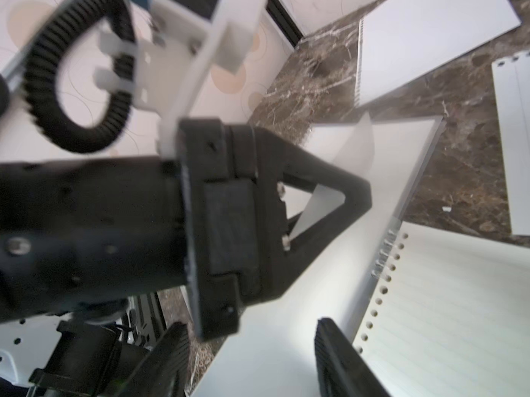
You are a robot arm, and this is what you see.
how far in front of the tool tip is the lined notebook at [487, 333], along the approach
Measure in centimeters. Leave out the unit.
4
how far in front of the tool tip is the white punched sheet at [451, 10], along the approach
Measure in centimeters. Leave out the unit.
34
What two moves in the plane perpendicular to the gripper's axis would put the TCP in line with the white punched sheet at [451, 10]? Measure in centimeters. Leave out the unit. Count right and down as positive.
(26, -13)
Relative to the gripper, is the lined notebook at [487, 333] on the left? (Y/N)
N
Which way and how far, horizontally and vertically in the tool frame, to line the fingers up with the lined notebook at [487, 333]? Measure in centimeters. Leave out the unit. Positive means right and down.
(15, 6)
